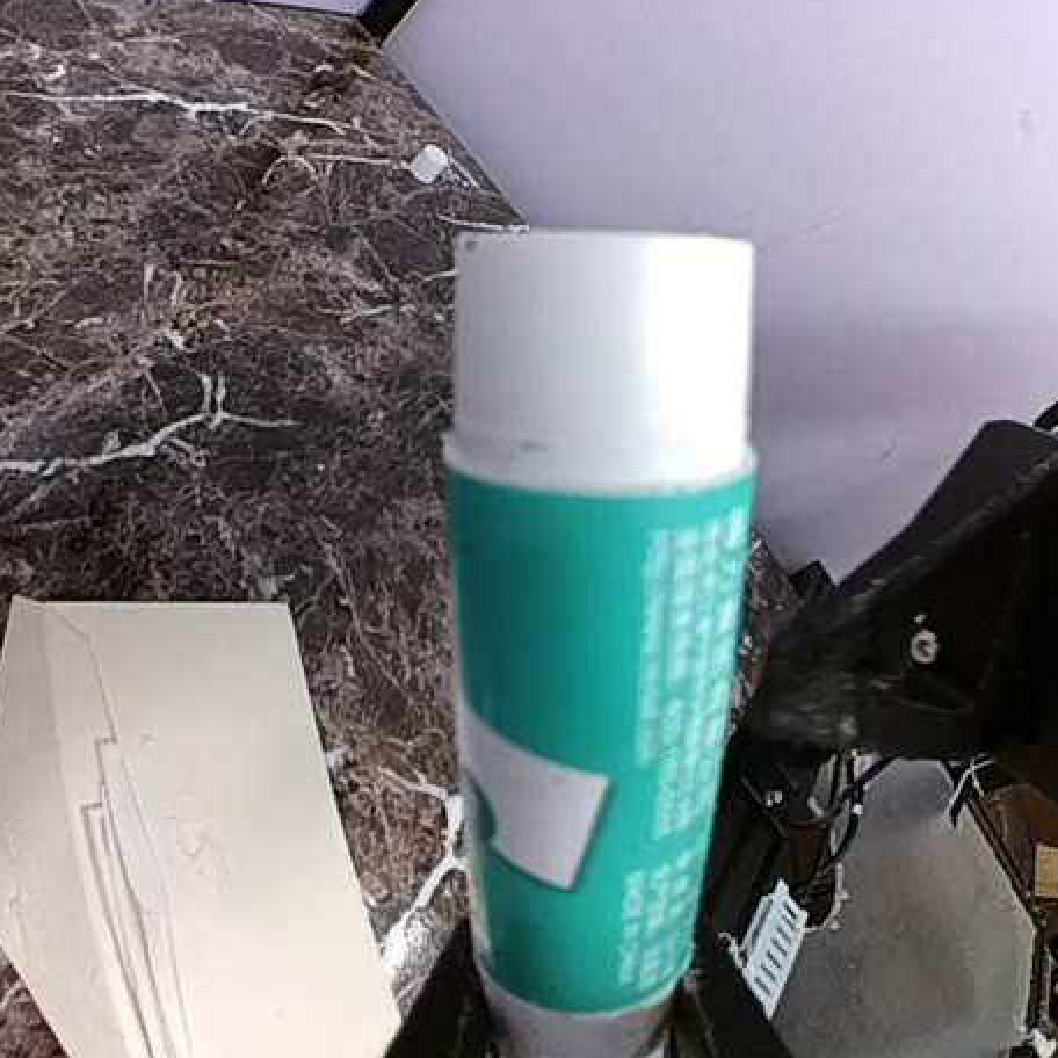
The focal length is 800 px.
Prompt: Is the horizontal gap from the envelope to the left edge bigger than half the image width?
Options: yes | no
Response: no

Prompt: Within the frame, could more equal-width items be lined up side by side to the left of the envelope than to its right?
Options: no | yes
Response: no

Prompt: After turning the picture upside down, would the small white cap at (602, 342) end up nearer the bottom edge than the envelope?
Options: yes | no
Response: yes

